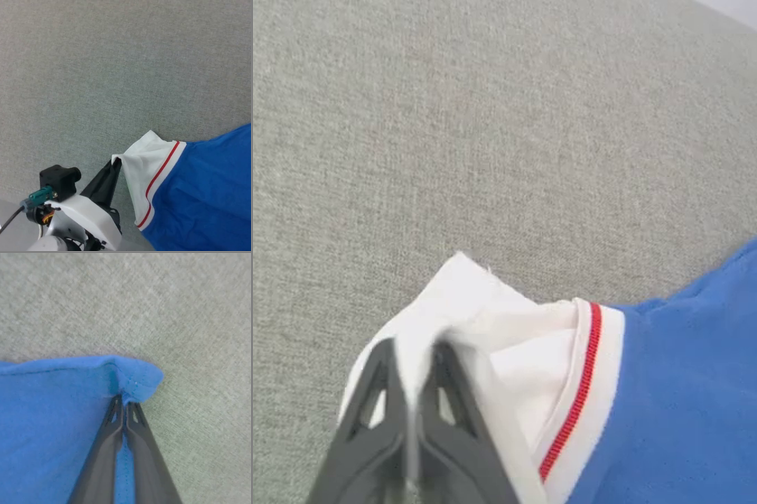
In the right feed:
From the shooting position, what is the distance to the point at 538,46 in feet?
0.921

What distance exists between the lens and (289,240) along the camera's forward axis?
0.167m

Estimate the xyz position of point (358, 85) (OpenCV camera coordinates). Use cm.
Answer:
(-5.6, -6.3, 21.1)

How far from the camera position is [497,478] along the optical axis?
0.071 metres

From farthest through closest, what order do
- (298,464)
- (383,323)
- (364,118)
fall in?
(364,118)
(383,323)
(298,464)

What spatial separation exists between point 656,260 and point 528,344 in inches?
3.17

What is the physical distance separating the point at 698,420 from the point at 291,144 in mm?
178

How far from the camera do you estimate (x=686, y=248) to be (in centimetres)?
25.1

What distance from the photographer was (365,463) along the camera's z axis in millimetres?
70

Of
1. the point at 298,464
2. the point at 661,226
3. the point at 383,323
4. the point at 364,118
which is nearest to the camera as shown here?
the point at 298,464

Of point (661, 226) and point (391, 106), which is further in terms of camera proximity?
point (661, 226)

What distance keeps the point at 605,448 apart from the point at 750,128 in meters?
0.226

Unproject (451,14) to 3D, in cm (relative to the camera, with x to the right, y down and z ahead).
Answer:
(-2.5, -10.9, 26.2)

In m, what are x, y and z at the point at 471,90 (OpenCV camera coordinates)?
(-0.015, -0.067, 0.238)

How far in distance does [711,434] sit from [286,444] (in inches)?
6.11

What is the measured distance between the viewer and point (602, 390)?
192 millimetres

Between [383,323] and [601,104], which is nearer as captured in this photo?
[383,323]

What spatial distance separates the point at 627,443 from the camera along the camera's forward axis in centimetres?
19.3

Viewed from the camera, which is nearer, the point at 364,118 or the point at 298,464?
the point at 298,464

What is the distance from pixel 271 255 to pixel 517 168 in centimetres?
10.5

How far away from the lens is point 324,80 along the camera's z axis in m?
0.204

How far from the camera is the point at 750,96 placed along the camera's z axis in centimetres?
36.3

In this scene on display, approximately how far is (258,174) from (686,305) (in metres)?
0.168
